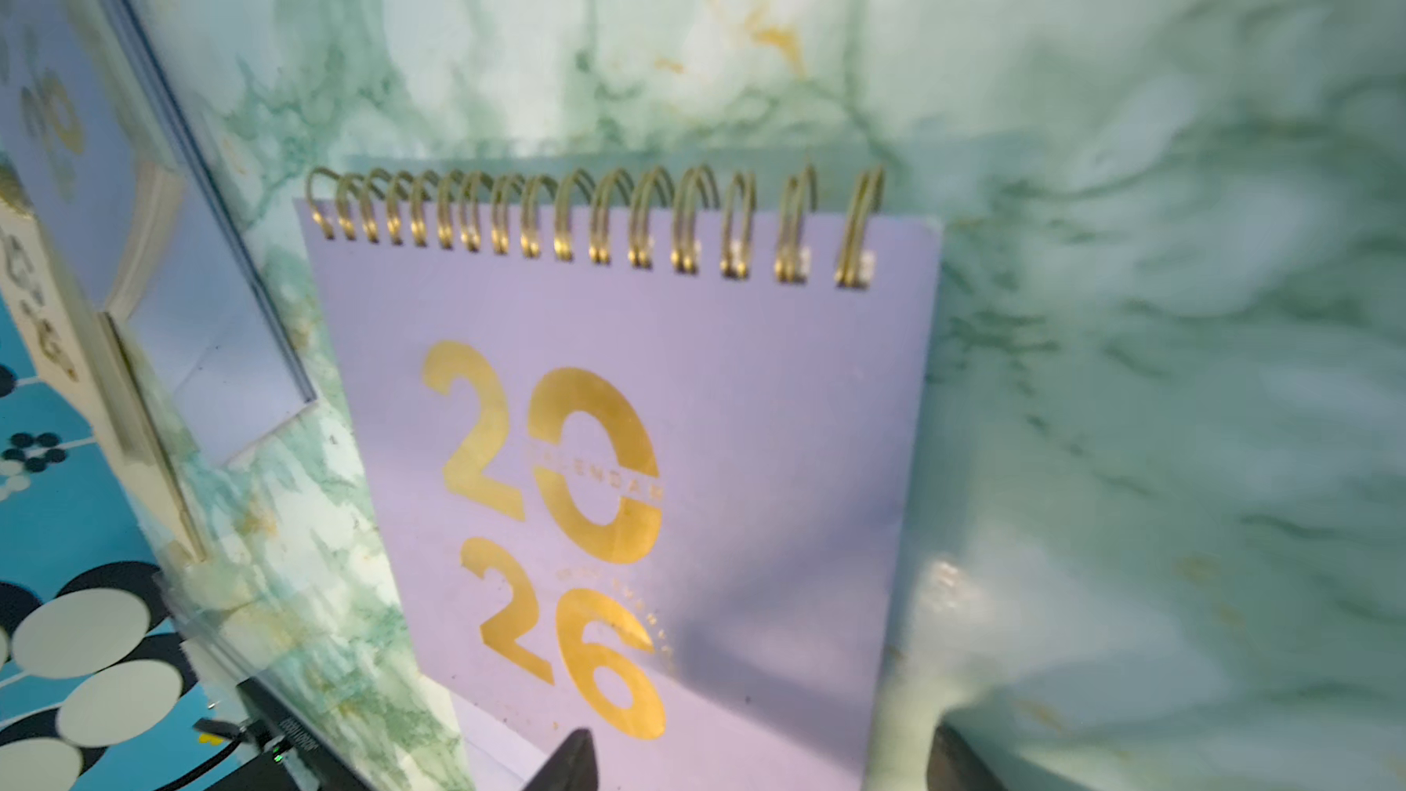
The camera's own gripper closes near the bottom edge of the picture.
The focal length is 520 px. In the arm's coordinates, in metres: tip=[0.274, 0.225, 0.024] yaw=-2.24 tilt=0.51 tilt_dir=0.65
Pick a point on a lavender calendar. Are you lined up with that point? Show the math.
Lavender calendar: pixel (638, 440)
Going straight down, the gripper lands at: (783, 707)
Error right in the image ≈ -0.029 m
Error up in the image ≈ 0.050 m
Image right, in the arm's axes = (cos(yaw), sin(yaw)) = (cos(-2.24), sin(-2.24)) = (-0.620, -0.784)
Image up, in the arm's axes = (-sin(yaw), cos(yaw)) = (0.784, -0.620)
Move = error right * image right + error up * image up = -0.029 * (-0.620, -0.784) + 0.050 * (0.784, -0.620) = (0.057, -0.008) m
New position = tip + move = (0.274, 0.225) + (0.057, -0.008) = (0.331, 0.217) m
Length of the move = sqrt(0.057^2 + (-0.008)^2) = 0.058 m
Lined up (within 0.02 m)? 0.058 >= 0.02, so no
